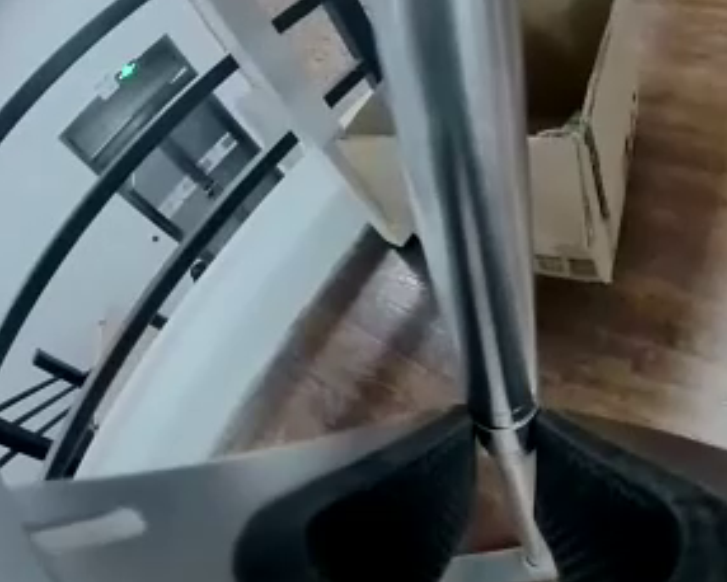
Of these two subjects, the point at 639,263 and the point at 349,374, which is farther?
the point at 349,374

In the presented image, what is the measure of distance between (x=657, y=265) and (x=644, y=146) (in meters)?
0.217

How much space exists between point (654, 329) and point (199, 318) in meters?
0.670

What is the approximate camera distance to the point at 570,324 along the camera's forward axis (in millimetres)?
411

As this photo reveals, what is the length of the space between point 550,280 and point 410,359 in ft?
0.710

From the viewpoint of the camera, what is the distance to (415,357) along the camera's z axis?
528 mm

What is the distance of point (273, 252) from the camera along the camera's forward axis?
2.225ft

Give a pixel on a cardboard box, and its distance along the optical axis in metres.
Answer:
[575,135], 0.227 metres

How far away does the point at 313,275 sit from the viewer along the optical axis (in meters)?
0.719

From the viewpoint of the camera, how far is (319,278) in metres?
0.724

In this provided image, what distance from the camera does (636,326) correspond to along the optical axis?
36.0 cm

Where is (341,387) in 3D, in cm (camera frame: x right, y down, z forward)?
(-3.5, 14.1, 59.0)

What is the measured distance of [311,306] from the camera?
2.347 feet

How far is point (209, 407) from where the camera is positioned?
2.277 ft

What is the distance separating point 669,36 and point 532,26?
1.208 ft

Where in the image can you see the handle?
[430,44]

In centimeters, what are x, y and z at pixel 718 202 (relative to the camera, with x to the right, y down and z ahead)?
(44.6, -10.4, 34.2)

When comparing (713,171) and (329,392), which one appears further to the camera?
(329,392)
